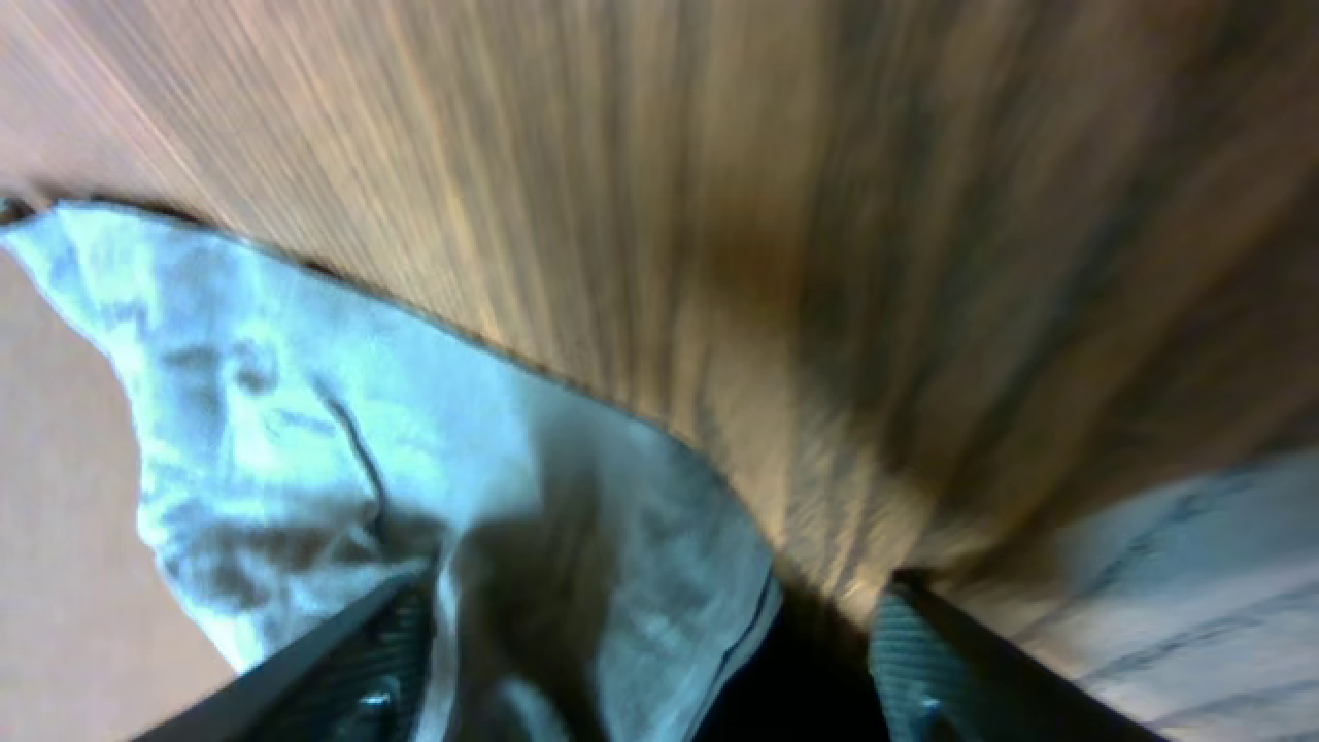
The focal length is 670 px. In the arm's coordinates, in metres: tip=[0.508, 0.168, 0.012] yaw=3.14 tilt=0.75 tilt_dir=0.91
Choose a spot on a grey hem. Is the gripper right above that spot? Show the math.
Grey hem: pixel (598, 557)
Going straight down, the gripper lands at: (708, 513)
Gap right in the image ≈ -0.014 m
Gap up in the image ≈ -0.012 m
Image right, in the arm's axes = (cos(yaw), sin(yaw)) = (cos(3.14), sin(3.14)) = (-1.000, 0.002)
Image up, in the arm's axes = (-sin(yaw), cos(yaw)) = (-0.002, -1.000)
Move = gap right × image right + gap up × image up = -0.014 × (-1.000, 0.002) + (-0.012) × (-0.002, -1.000) = (0.014, 0.012) m
New position = tip + move = (0.508, 0.168) + (0.014, 0.012) = (0.522, 0.180) m
Length of the move = √(0.014² + 0.012²) = 0.018 m
Lined up (within 0.02 m)? 0.018 < 0.02, so yes
